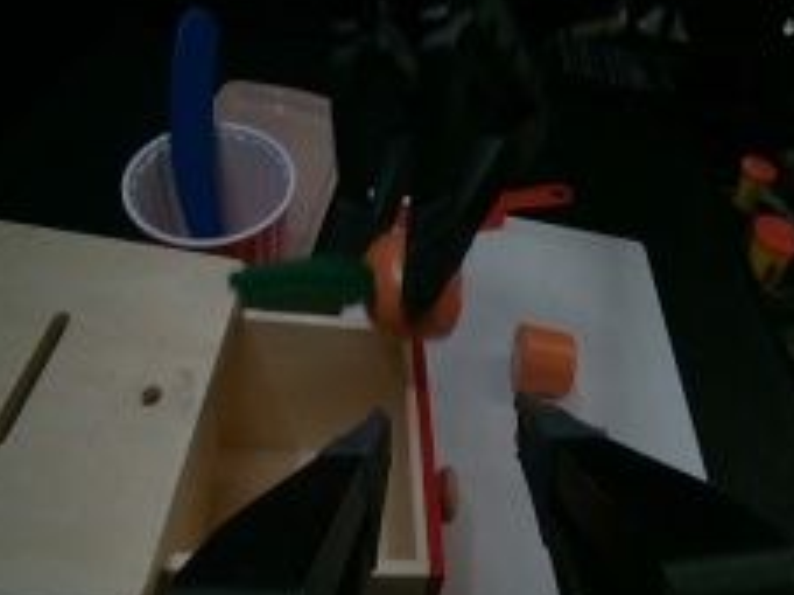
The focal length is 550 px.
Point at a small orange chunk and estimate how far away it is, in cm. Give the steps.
Pixel: (547, 355)
Opposite edges: (515, 360), (575, 360)
Size in the image = 575 - 515 = 60 px
Physical size ≈ 3.6 cm
Depth = focal length * physical size / size in the image = 550 * 3.6 / 60 = 33.0 cm
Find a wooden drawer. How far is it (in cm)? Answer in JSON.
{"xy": [99, 379], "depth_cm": 21.5}
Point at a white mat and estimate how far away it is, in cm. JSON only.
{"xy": [624, 414], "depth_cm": 35.2}
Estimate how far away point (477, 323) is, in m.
0.379
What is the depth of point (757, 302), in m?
0.429
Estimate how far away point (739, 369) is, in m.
0.387
